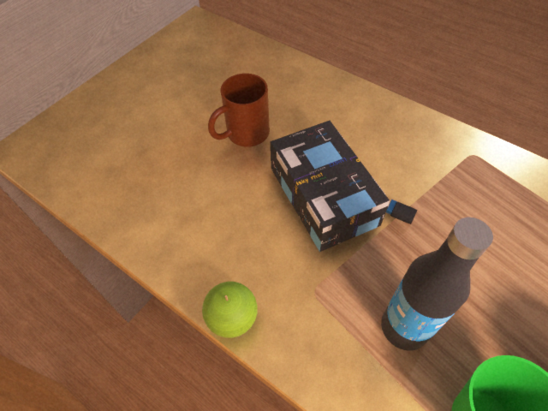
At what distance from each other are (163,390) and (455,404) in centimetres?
102.0

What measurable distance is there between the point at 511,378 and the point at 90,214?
22.80 inches

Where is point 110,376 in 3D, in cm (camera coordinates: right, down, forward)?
(-49.5, 51.9, 129.5)

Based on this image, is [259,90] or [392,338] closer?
[392,338]

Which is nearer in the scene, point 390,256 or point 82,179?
point 390,256

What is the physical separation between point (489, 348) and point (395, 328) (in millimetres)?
129

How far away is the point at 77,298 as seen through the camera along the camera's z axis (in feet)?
4.716

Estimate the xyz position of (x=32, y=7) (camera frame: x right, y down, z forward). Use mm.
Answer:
(-373, -305, 657)

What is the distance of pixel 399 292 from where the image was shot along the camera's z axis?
0.448 metres

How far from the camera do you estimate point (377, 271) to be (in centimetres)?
57.3

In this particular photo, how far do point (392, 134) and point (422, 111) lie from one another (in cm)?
7.8

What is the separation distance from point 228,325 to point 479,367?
26.3 centimetres

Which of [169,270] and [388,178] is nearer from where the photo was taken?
[169,270]

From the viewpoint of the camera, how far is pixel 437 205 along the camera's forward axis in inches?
24.79

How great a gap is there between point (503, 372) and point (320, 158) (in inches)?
13.15

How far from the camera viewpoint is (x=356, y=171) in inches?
23.07

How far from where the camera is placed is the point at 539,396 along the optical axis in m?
0.424

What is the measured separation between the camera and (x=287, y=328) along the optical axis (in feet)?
1.751

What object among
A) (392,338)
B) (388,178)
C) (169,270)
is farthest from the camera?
(388,178)

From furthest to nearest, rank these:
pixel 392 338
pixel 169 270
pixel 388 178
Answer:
pixel 388 178 > pixel 169 270 > pixel 392 338

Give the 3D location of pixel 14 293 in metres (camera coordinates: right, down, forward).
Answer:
(-0.882, 0.299, 1.453)

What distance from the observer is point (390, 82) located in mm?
1999

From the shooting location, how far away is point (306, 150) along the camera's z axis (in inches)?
23.99
